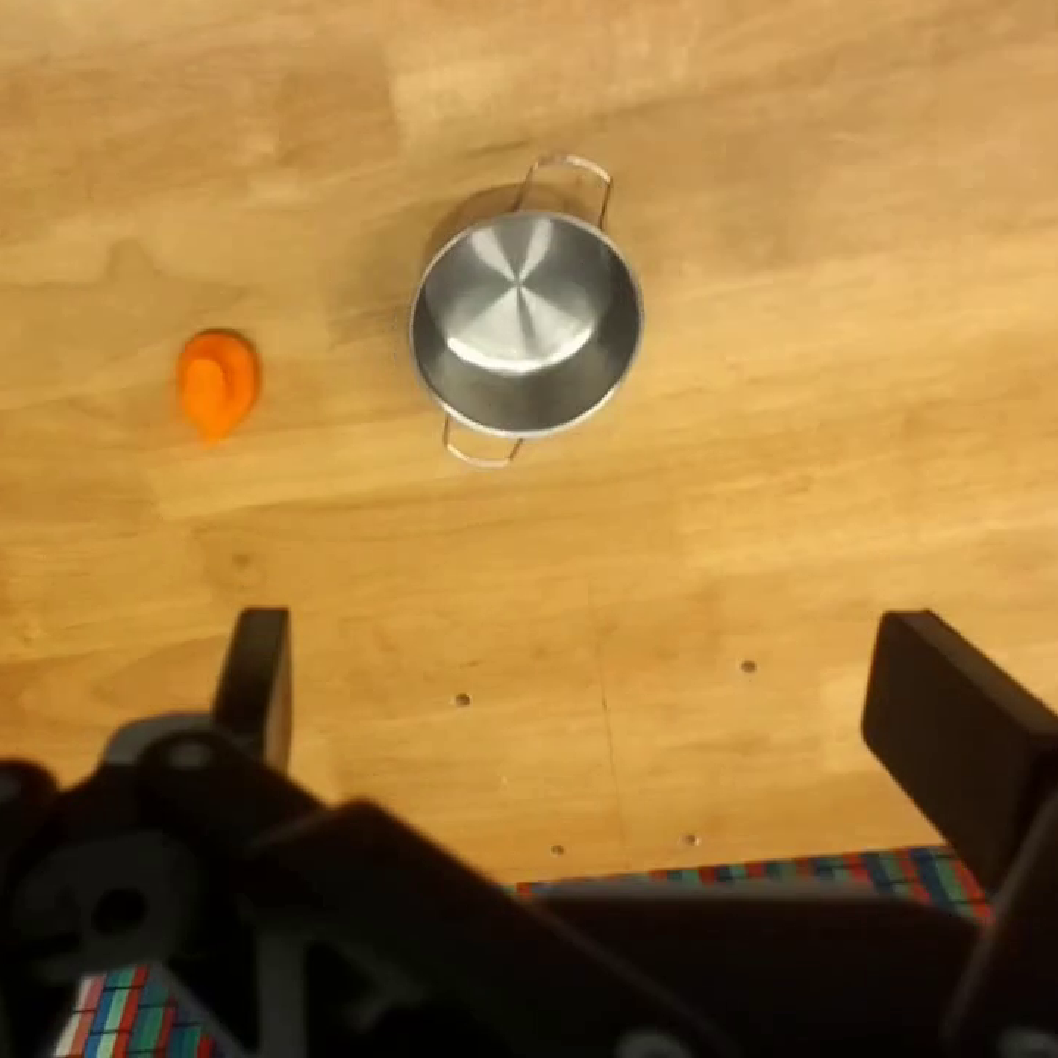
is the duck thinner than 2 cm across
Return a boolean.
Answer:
false
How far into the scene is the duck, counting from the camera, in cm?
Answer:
49.0
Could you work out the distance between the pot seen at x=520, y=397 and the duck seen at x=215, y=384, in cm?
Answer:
13.9
